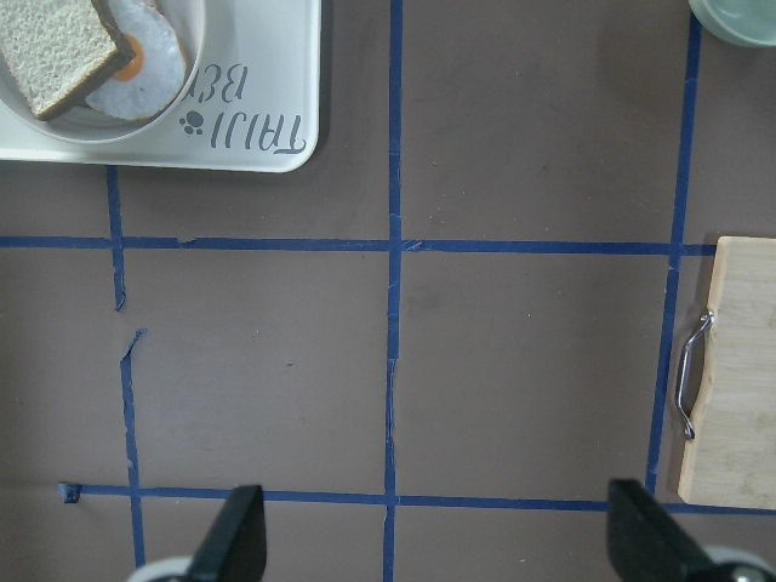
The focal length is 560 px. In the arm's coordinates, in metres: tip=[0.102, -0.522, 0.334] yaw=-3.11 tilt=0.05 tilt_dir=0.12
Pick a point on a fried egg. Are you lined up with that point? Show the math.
Fried egg: at (143, 87)
Spot straight below the gripper: (422, 312)
Offset right in the picture ≈ -0.225 m
Offset up in the picture ≈ 0.191 m
Picture right, in the arm's axes = (cos(yaw), sin(yaw)) = (cos(-3.11), sin(-3.11)) = (-1.000, -0.032)
Picture up, in the arm's axes = (-sin(yaw), cos(yaw)) = (0.032, -1.000)
Move = offset right * picture right + offset up * picture up = -0.225 * (-1.000, -0.032) + 0.191 * (0.032, -1.000) = (0.231, -0.184) m
Target = tip + move = (0.102, -0.522) + (0.231, -0.184) = (0.333, -0.706) m
Length of the move = sqrt(0.231^2 + (-0.184)^2) = 0.295 m
Lined up (within 0.02 m)? 0.295 >= 0.02, so no
